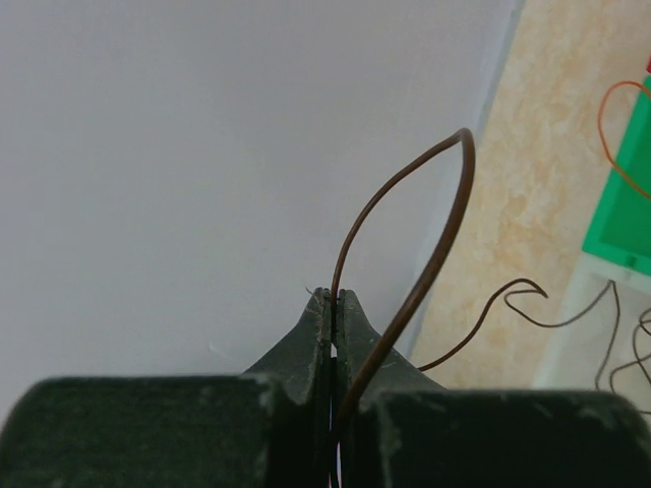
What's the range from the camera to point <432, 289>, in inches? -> Maybe 21.9 in.
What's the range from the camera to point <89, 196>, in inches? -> Maybe 15.9 in.
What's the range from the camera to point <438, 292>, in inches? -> Maybe 21.5 in.
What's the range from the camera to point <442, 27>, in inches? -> Maybe 18.8 in.
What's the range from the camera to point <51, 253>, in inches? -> Maybe 16.1 in.
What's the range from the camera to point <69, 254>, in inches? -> Maybe 16.3 in.
